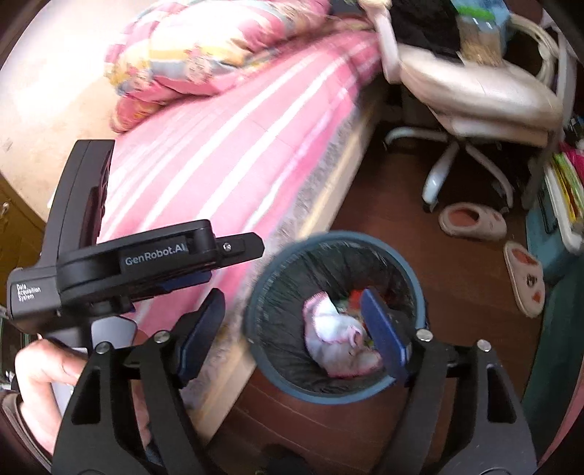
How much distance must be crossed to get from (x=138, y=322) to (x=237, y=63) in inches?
22.57

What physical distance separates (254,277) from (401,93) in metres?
1.04

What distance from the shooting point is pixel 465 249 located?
1.748 ft

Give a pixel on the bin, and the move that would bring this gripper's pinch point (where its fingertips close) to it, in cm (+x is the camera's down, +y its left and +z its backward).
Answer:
(263,329), offset (11.6, 4.9, -20.9)

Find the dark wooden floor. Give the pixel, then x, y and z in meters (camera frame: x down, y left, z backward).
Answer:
(456, 291), at (0.154, -0.445, -0.484)

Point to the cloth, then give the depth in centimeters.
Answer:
[335, 339], 41.0 centimeters

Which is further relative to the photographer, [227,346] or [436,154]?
[436,154]

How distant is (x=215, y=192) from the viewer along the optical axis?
29.7 centimetres

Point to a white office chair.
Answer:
[475,95]

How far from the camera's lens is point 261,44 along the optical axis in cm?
47.3

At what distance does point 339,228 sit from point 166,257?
0.66 meters

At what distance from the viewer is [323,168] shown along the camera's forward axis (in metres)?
0.48

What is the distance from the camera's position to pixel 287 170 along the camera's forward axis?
362mm

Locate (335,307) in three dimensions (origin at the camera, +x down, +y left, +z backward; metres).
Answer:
(0.167, -0.098, -0.495)

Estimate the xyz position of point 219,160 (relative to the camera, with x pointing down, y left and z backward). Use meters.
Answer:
(-0.111, 0.109, -0.309)

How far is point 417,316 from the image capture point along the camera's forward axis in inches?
10.00

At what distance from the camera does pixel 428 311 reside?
489 millimetres

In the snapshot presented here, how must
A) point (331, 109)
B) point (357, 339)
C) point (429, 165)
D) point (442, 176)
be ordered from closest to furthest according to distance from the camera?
point (357, 339) → point (331, 109) → point (442, 176) → point (429, 165)

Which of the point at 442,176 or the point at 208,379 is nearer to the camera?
the point at 208,379

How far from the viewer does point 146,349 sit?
0.06 meters

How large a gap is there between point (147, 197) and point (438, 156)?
3.229 ft
